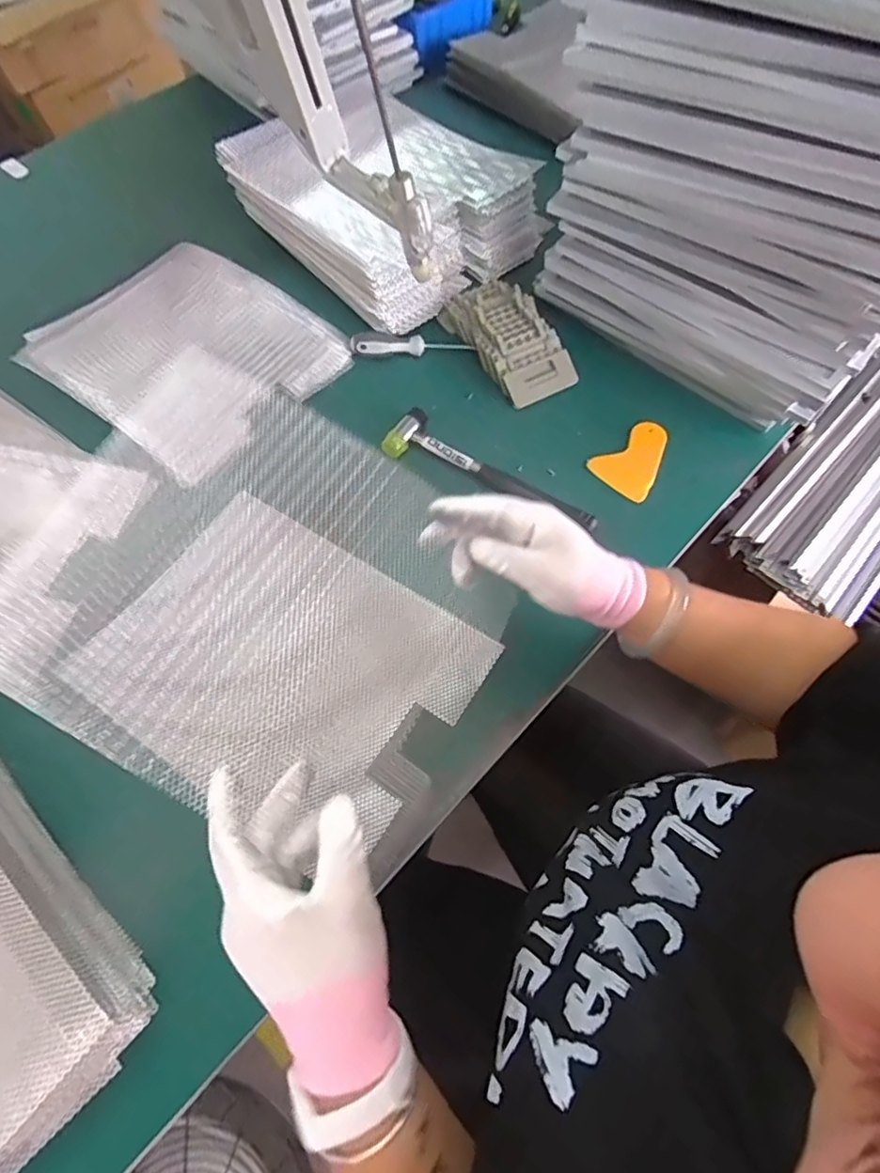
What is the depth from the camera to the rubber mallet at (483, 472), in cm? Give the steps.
Edges: (381, 443), (597, 524)
Real span parallel to the image plane ≈ 24.7 cm
Span in pixels = √((597 - 381)² + (524 - 443)²) = 231 px
Focal length ≈ 580 px
Depth = focal length · real span / span in pixels = 580 · 24.7 / 231 = 62.0 cm
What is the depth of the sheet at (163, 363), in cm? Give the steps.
Edges: (15, 356), (350, 365)
Real span parallel to the image plane ≈ 40.8 cm
Span in pixels = √((350 - 15)² + (365 - 356)²) = 335 px
Depth = focal length · real span / span in pixels = 580 · 40.8 / 335 = 70.6 cm
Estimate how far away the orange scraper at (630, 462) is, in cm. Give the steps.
Edges: (657, 423), (611, 490)
Real span parallel to the image plane ≈ 8.9 cm
Span in pixels = √((657 - 611)² + (490 - 423)²) = 81 px
Depth = focal length · real span / span in pixels = 580 · 8.9 / 81 = 63.7 cm
